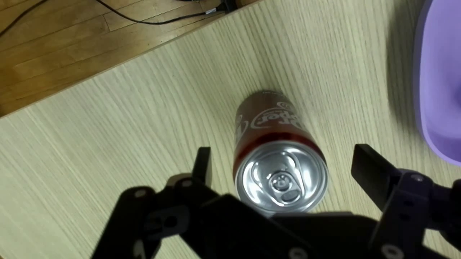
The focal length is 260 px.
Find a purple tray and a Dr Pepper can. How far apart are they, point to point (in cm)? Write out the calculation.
Purple tray: at (437, 38), depth ≈ 21.5 cm
Dr Pepper can: at (281, 170), depth ≈ 14.9 cm
Offset in the image plane ≈ 17.1 cm
Depth offset = 21.5 − 14.9 = 6.6 cm
Total distance = √(offset in the image plane² + depth offset²) = √(17.1² + 6.6²) = 18.3 cm
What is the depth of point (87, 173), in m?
0.28
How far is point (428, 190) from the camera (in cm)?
10.2
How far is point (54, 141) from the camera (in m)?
0.26
